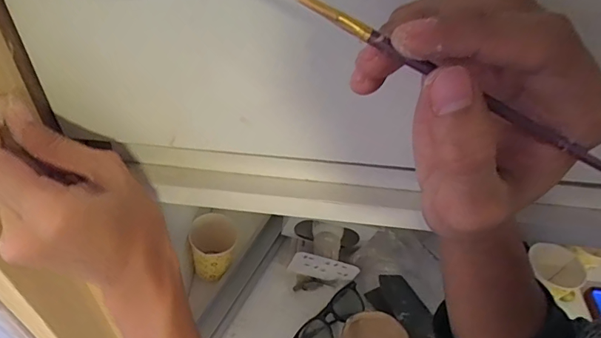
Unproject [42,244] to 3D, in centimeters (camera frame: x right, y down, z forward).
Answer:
(-12.4, 3.6, 18.3)

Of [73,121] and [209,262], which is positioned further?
[209,262]

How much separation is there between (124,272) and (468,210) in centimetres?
18.1

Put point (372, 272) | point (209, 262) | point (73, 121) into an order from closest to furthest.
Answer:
point (73, 121)
point (209, 262)
point (372, 272)

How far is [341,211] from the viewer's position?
0.296 metres

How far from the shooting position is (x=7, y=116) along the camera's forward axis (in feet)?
0.627

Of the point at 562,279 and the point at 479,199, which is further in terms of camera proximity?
the point at 562,279

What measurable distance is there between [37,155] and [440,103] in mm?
191

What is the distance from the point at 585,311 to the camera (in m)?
0.663

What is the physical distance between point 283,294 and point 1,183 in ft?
1.572

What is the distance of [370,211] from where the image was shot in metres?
0.294

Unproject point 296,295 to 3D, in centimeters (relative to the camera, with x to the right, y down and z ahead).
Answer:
(-0.9, 19.0, 60.8)

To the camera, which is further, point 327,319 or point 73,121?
point 327,319

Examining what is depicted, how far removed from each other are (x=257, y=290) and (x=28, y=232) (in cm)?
45.2

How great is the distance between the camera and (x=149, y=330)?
0.231m

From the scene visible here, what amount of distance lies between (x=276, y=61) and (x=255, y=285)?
1.515 ft

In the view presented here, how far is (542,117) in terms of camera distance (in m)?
0.156

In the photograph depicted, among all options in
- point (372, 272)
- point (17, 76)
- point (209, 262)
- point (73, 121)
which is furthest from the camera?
point (372, 272)

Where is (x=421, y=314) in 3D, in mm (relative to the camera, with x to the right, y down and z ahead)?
(161, 201, 574)

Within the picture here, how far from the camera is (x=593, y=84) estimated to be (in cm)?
14.9

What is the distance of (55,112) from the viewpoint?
242 millimetres

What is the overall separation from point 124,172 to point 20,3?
0.320 ft

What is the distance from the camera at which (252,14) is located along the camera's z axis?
0.193 metres
